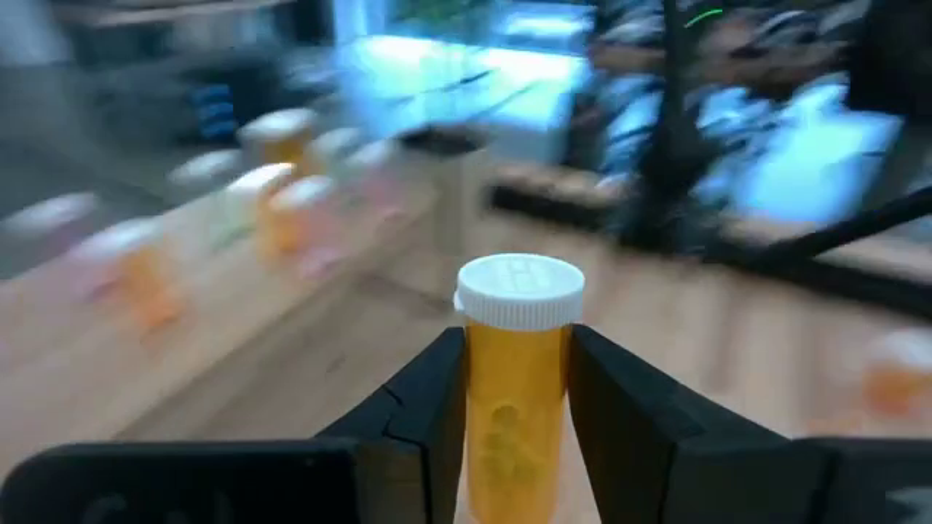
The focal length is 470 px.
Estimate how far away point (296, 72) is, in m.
3.377
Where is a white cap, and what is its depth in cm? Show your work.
Position in the image: (519, 290)
Edges: (456, 291), (581, 291)
Apparent size = 581 - 456 = 125 px
Physical size ≈ 2.6 cm
Depth = focal length * physical size / apparent size = 470 * 2.6 / 125 = 9.8 cm
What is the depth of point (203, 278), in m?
0.336
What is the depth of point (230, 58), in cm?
308.7
